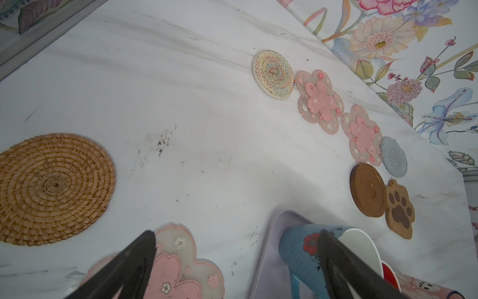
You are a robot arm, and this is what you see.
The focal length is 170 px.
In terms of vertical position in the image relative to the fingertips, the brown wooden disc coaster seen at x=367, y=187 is further up.
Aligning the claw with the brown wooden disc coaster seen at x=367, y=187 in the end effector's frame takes 30 cm to the right and 16 cm down.
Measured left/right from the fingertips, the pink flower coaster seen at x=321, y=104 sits 20 cm to the right.
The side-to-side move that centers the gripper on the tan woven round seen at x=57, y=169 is 19 cm to the left.
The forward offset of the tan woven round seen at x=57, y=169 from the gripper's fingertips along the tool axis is 9 cm.
